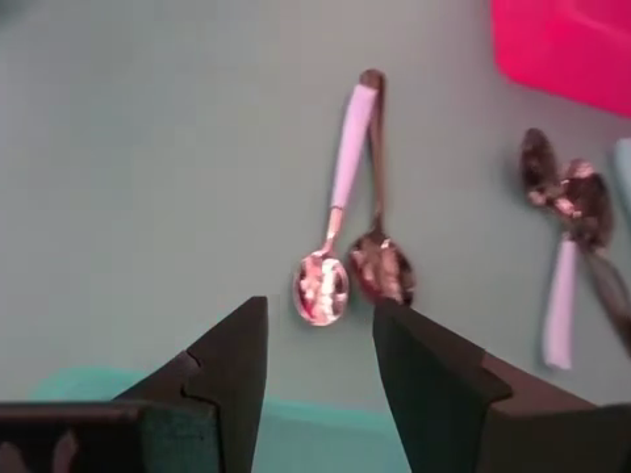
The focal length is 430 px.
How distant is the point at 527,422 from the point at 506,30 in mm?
356

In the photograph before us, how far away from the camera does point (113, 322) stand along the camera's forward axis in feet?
0.628

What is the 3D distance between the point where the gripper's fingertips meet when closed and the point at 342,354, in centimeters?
12.4

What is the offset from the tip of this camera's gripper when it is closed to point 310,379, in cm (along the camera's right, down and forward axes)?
(-0.4, 5.2, 10.6)

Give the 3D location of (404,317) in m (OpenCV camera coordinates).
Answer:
(0.019, 0.017, 0.092)

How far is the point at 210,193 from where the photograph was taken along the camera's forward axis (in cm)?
22.7

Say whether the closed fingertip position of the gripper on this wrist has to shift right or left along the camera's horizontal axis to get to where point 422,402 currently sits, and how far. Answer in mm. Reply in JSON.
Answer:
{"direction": "right", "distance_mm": 18}

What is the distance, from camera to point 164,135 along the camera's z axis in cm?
22.8

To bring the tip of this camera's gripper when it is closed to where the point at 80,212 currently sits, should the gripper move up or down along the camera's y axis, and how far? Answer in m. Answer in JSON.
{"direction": "up", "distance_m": 0.032}

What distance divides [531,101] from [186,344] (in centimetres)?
31.1

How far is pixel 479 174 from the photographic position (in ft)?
0.980

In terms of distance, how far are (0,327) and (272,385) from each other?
0.413 ft

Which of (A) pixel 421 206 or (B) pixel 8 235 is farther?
(A) pixel 421 206

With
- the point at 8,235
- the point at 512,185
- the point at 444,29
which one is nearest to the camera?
the point at 8,235

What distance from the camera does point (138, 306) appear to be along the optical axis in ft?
0.647

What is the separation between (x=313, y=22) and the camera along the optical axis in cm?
29.0

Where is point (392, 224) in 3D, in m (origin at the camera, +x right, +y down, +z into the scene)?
(0.046, -0.007, 0.262)

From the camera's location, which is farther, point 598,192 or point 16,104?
point 598,192

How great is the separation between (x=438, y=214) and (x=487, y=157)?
0.218ft

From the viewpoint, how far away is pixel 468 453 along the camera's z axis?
6.4 cm

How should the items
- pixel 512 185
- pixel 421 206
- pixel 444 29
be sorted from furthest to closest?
pixel 444 29 → pixel 512 185 → pixel 421 206

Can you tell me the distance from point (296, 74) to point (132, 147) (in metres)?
0.114

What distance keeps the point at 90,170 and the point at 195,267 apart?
0.073 metres

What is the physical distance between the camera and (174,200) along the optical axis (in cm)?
21.9

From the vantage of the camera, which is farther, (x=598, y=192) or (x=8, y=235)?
(x=598, y=192)

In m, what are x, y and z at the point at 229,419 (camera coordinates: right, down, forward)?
(-0.013, 0.028, 0.063)

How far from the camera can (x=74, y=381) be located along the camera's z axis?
7.04 inches
